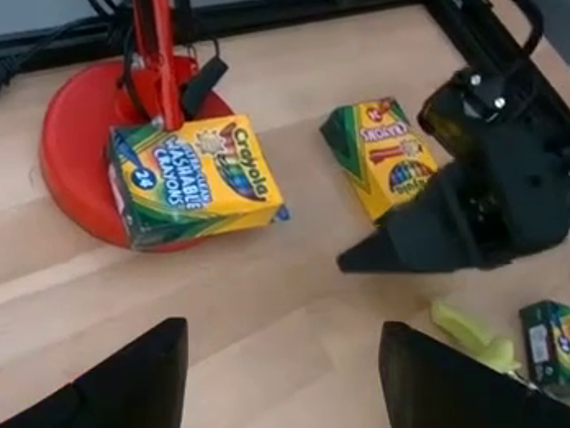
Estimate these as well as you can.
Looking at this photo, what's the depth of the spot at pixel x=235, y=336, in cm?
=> 34.9 centimeters
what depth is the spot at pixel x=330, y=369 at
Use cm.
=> 36.9 centimeters
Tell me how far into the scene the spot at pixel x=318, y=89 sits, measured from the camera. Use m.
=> 0.504 meters
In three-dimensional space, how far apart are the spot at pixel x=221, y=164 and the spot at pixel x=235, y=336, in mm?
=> 114 millimeters
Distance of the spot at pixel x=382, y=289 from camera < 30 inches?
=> yes
